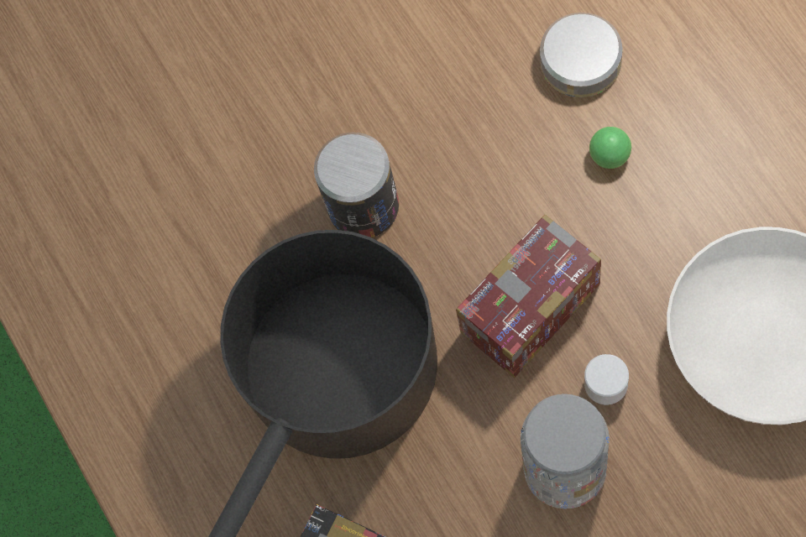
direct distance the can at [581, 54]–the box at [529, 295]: 0.28m
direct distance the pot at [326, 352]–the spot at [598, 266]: 0.29m
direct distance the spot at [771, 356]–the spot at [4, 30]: 0.89m
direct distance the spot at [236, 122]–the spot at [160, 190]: 0.11m
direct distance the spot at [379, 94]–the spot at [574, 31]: 0.22m
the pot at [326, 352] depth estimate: 1.69m
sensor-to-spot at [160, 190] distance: 1.77m
